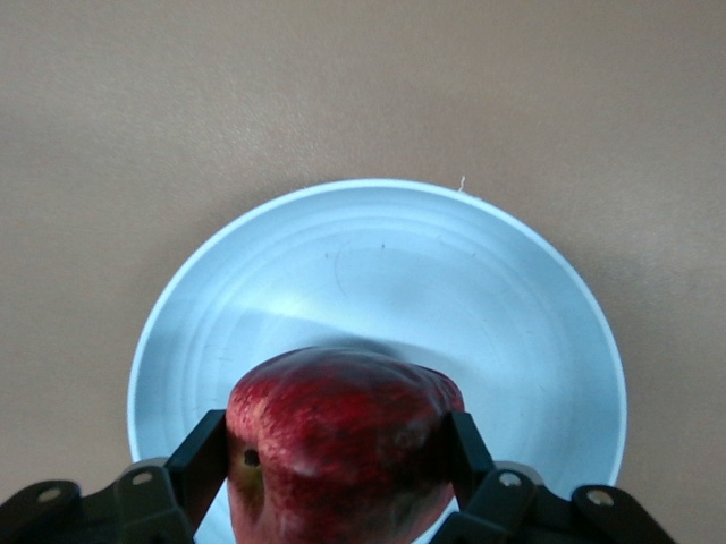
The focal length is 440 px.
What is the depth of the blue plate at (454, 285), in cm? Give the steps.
Actual size ≈ 17.9 cm
Opposite edges: (152, 310), (617, 350)
Size in pixels = √((617 - 152)² + (350 - 310)²) = 467 px
Distance = focal length · actual size / size in pixels = 440 · 17.9 / 467 = 16.9 cm
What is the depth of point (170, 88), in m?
0.18
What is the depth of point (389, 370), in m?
0.14
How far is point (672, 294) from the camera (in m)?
0.19
